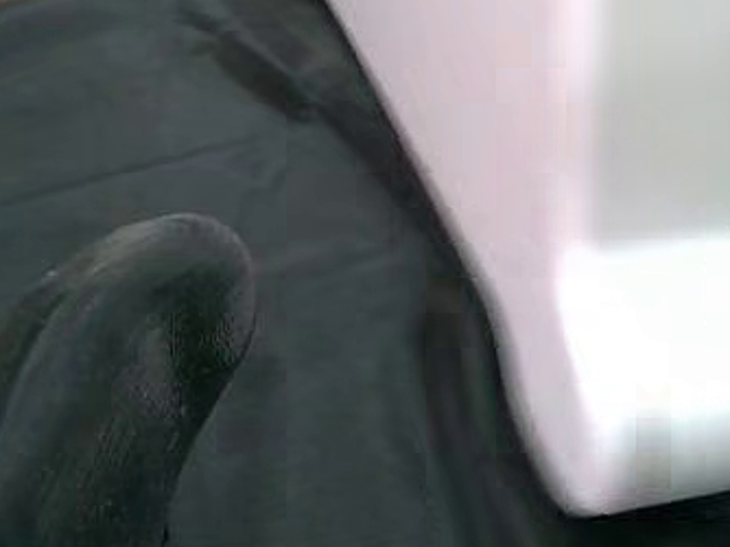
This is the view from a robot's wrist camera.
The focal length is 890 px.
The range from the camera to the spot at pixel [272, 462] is 9 in.
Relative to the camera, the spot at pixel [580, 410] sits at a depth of 7 in.
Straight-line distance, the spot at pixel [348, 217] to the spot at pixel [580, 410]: 6 in.
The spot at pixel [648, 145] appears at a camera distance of 6 in.
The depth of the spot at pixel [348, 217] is 12 in.
